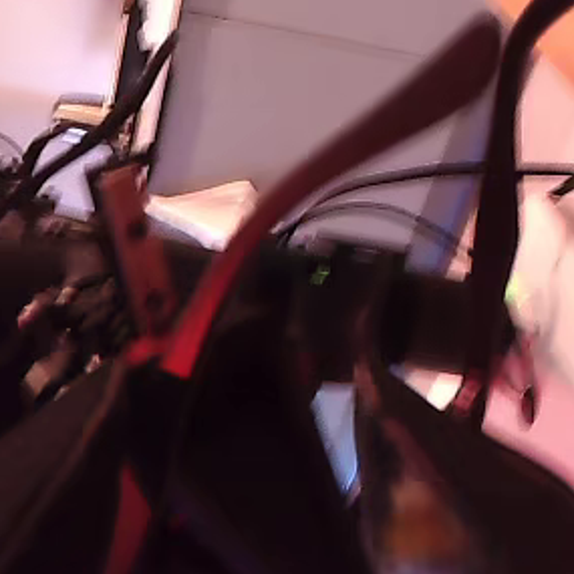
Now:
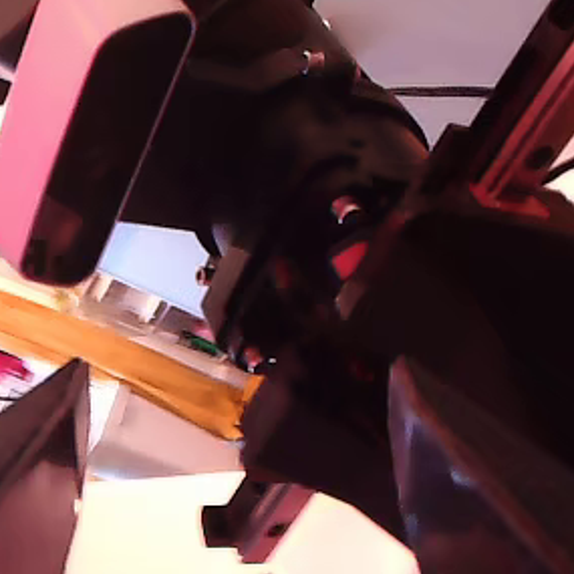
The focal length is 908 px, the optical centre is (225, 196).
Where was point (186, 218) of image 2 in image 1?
moved
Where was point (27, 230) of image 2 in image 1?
moved
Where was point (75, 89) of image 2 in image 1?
moved
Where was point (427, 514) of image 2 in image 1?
on the gripper
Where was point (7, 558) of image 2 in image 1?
on the gripper
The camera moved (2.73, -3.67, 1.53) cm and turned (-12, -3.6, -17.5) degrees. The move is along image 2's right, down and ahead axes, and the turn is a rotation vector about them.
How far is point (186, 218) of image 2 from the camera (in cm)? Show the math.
In image 1: it moved, so can't triangulate
Depth by eye ≈ 24.4 cm
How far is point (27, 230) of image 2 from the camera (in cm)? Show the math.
In image 1: it moved, so can't triangulate
Depth by eye ≈ 18.4 cm
